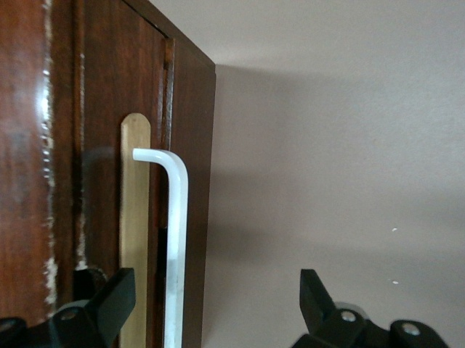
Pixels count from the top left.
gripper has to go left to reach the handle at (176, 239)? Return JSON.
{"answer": true}
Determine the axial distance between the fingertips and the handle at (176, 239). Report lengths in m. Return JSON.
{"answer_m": 0.005}
